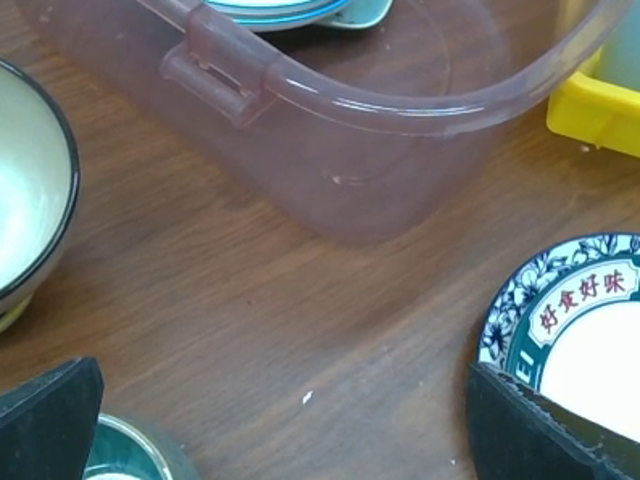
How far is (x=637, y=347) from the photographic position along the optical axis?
36.9 cm

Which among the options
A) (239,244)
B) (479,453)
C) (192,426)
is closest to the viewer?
(479,453)

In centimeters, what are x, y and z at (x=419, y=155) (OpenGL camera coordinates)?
(5.0, 4.2, -31.5)

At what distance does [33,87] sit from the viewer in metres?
0.284

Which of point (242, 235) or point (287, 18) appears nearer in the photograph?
point (242, 235)

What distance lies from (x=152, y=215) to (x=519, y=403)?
1.071ft

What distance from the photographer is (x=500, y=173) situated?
0.443 m

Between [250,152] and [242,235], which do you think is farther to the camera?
[242,235]

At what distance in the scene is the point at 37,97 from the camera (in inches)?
11.17

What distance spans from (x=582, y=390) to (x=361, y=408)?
4.97 inches

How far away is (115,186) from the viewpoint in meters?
0.410

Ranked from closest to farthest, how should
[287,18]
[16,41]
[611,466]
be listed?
[611,466]
[287,18]
[16,41]

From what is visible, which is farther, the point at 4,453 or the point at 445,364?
the point at 445,364

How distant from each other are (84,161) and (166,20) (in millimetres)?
169

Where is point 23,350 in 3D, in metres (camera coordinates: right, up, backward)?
(-0.169, -0.063, -0.352)

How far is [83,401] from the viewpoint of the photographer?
134 mm

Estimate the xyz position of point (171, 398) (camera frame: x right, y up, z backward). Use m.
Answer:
(-0.083, -0.089, -0.346)

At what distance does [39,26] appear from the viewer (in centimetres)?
44.1

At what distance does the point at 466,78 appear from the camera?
0.483 meters

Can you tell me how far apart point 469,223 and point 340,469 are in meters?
0.183

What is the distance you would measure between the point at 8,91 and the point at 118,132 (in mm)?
144

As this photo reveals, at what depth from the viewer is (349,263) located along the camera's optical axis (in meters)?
0.397

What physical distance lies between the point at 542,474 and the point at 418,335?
11.06 inches
